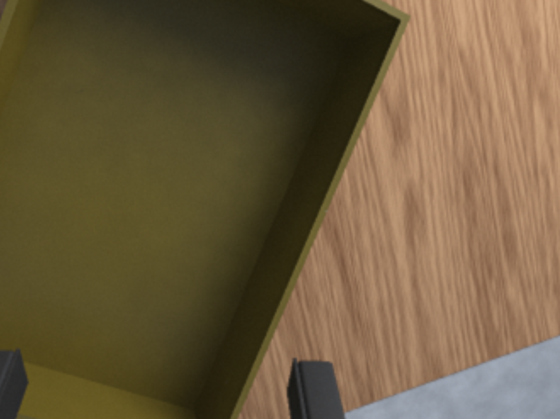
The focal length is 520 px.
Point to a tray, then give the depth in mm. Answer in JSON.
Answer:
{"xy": [140, 165], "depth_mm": 225}

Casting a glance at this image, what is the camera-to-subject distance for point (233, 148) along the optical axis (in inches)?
9.39

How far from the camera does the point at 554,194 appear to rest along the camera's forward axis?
1.000 feet

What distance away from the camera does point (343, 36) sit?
24.8cm

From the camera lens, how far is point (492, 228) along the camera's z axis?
296 mm

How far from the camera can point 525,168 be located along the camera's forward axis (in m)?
0.296

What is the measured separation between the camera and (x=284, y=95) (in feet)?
0.796

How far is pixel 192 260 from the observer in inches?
9.45

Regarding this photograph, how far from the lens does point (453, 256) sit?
0.953 feet
